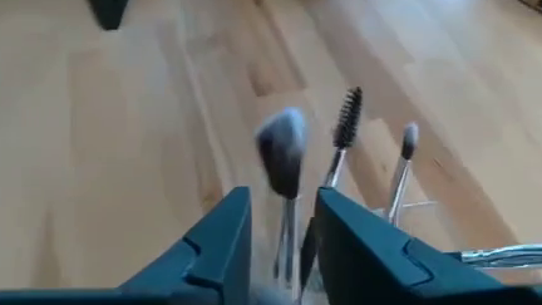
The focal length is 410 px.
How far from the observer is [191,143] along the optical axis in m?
0.269

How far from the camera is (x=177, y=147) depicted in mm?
266

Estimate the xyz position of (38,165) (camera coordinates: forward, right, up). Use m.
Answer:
(0.244, -0.144, -0.008)

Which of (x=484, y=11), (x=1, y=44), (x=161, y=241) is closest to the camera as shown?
(x=161, y=241)

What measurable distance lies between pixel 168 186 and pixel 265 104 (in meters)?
0.093

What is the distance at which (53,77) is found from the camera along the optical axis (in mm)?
280

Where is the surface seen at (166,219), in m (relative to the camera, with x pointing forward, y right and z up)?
(0.239, -0.062, -0.039)

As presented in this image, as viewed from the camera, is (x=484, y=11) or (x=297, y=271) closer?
(x=297, y=271)

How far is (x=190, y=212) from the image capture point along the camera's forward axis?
0.244 meters

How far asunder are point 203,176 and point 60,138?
0.317 ft

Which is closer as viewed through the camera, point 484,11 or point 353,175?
point 353,175

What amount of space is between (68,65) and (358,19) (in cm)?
24.6

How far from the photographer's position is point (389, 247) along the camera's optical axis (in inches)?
2.86

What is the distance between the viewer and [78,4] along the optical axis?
0.322 meters

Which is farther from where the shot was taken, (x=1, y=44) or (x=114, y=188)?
(x=1, y=44)

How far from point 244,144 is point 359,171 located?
0.080 metres

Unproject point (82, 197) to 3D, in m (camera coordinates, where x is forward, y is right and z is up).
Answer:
(0.238, -0.113, -0.027)

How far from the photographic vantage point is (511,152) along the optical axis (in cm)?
30.5

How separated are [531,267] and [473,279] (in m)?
0.239

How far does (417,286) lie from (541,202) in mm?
278

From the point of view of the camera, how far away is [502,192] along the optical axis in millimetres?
285

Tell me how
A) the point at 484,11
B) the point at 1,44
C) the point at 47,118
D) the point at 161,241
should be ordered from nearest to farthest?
1. the point at 161,241
2. the point at 47,118
3. the point at 1,44
4. the point at 484,11

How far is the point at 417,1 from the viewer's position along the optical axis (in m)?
0.389
